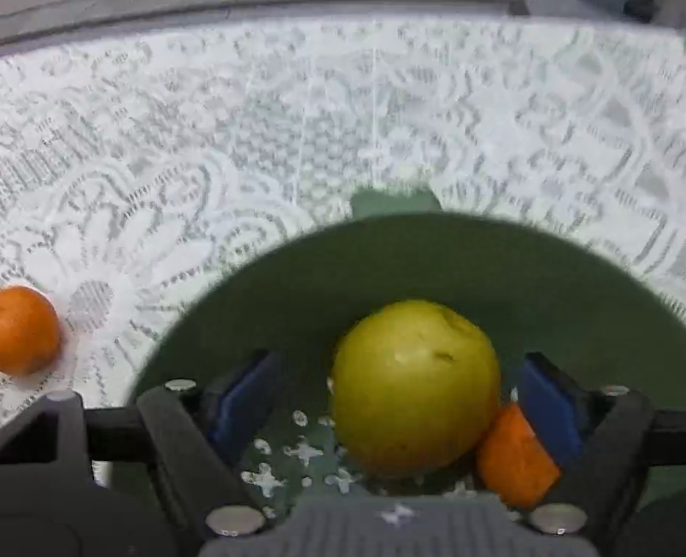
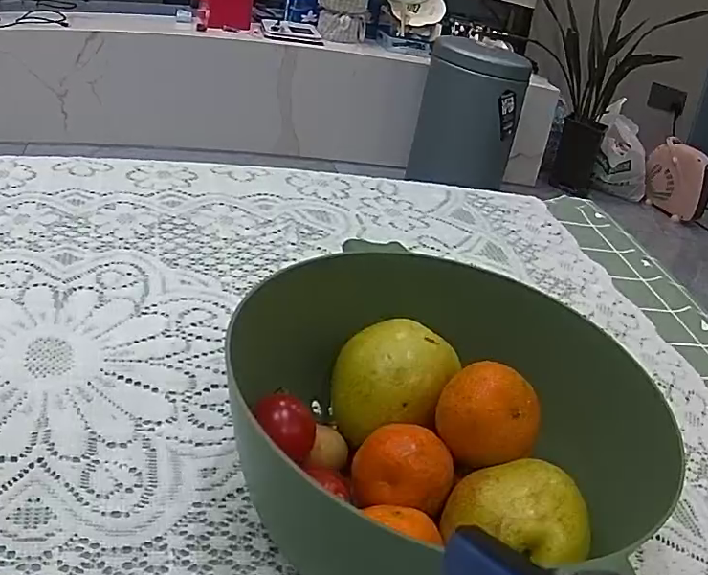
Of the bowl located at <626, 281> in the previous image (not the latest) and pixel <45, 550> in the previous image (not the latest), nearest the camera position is pixel <45, 550> in the previous image (not the latest).
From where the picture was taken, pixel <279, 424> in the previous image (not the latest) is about two hundred thirty millimetres away.
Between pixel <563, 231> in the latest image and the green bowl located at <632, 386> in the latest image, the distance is three hundred seventy-nine millimetres.
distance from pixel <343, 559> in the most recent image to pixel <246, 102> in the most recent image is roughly one thousand six hundred seventy-one millimetres
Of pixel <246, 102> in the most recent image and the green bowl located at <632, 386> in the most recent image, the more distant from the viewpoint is pixel <246, 102> in the most recent image.
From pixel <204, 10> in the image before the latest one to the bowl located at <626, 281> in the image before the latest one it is one thousand four hundred ninety-four millimetres.
